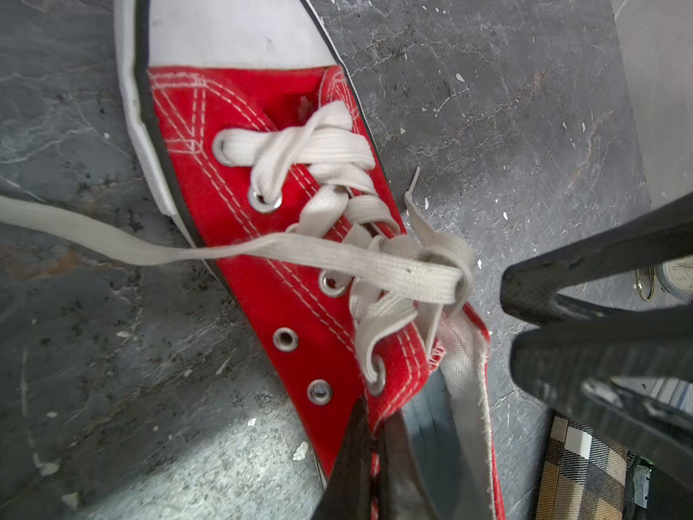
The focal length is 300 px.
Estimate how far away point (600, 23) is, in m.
0.40
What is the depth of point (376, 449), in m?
0.08
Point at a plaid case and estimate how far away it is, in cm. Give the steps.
Pixel: (583, 476)
Endpoints: (543, 469), (624, 480)
Span in the image = √((624 − 543)² + (480 − 469)²) = 82 px
True span ≈ 6.1 cm
Depth = focal length × true span / span in the image = 300 × 6.1 / 82 = 22.3 cm
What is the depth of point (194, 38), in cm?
9.1
